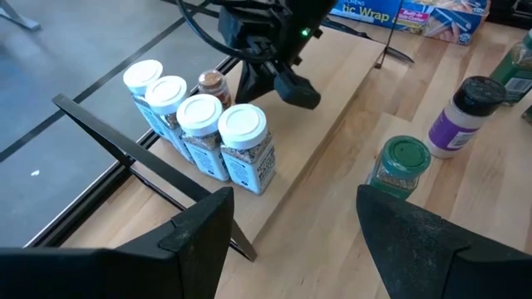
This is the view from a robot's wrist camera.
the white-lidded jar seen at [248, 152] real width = 5.1 centimeters
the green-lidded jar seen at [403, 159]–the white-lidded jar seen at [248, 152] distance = 15.0 centimeters
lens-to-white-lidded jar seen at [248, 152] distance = 24.8 centimeters
